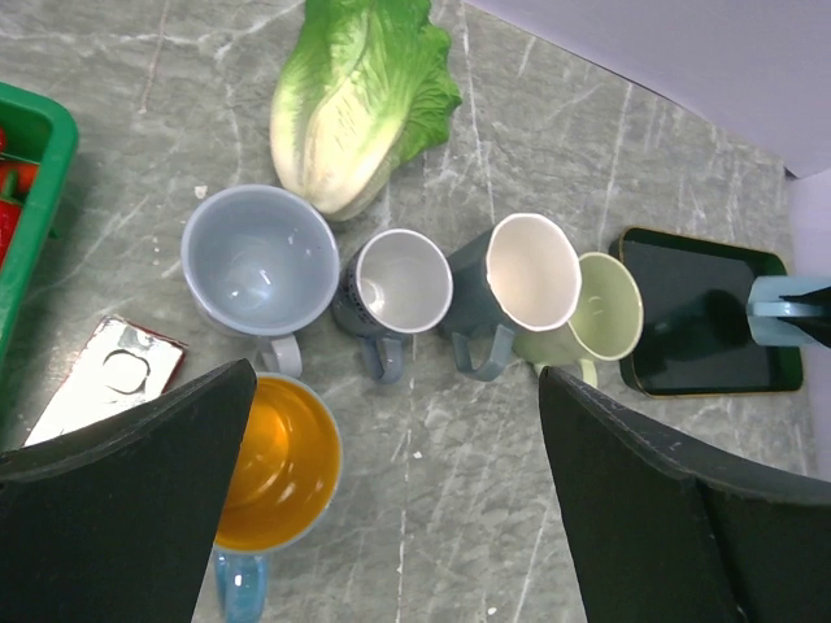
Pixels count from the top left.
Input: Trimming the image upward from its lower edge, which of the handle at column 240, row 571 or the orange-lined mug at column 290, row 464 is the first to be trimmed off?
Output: the handle
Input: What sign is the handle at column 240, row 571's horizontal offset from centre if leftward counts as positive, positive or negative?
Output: positive
